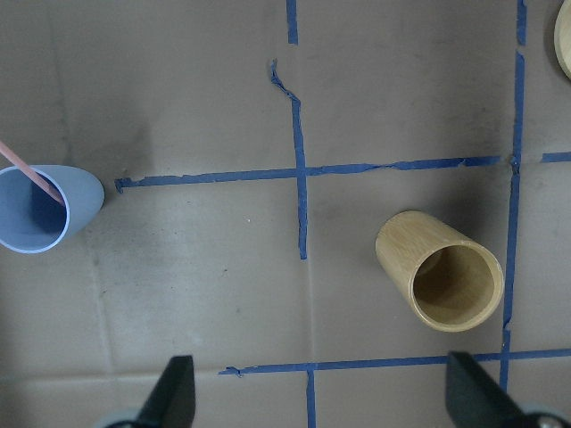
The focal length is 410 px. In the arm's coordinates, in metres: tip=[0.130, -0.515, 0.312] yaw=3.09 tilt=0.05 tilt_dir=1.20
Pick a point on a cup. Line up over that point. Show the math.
Cup: at (40, 209)
Going straight down, the gripper lands at: (303, 227)
Error right in the picture ≈ -0.271 m
Error up in the picture ≈ 0.029 m
Picture right, in the arm's axes = (cos(yaw), sin(yaw)) = (cos(3.09), sin(3.09)) = (-0.999, 0.052)
Picture up, in the arm's axes = (-sin(yaw), cos(yaw)) = (-0.052, -0.999)
Move = error right × picture right + error up × picture up = -0.271 × (-0.999, 0.052) + 0.029 × (-0.052, -0.999) = (0.269, -0.043) m
New position = tip + move = (0.130, -0.515) + (0.269, -0.043) = (0.399, -0.558) m
Length of the move = √(0.269² + (-0.043)²) = 0.272 m
Lined up to begin with (within 0.02 m)? 0.272 ≥ 0.02, so no
